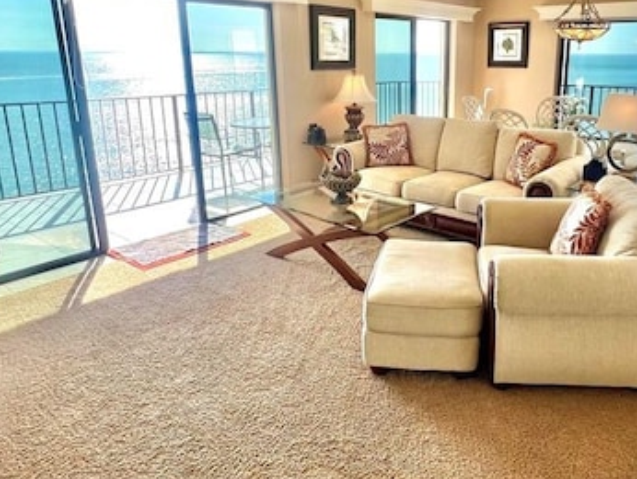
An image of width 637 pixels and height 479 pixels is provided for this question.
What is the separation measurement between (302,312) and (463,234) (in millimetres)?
1536

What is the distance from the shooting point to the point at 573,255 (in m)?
2.05

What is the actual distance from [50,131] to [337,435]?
3046mm

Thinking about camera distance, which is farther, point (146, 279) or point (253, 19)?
point (253, 19)

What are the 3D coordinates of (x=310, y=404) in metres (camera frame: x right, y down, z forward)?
(0.00, 0.69, 2.28)

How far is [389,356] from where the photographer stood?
2327mm

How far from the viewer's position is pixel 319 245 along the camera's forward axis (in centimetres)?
353

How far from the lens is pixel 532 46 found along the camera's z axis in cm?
609

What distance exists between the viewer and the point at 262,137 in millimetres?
4979

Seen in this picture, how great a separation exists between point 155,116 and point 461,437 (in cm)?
467

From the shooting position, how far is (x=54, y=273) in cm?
386

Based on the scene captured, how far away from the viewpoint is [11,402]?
2.55 metres

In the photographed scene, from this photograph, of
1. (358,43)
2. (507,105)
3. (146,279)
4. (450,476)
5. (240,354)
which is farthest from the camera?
(507,105)

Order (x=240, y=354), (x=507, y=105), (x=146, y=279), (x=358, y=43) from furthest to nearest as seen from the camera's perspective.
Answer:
(x=507, y=105), (x=358, y=43), (x=146, y=279), (x=240, y=354)

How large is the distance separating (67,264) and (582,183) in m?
3.75

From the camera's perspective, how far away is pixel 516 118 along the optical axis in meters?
5.58

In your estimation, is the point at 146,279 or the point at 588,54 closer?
the point at 146,279

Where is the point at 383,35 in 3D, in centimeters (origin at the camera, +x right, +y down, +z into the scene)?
(80, -249, 564)

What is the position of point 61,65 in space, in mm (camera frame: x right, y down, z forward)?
(-1699, -1226, 3650)

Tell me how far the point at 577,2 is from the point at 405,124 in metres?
2.93

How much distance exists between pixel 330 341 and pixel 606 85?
5.55 m

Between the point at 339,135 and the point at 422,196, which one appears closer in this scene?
the point at 422,196

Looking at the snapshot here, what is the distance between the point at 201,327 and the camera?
297cm
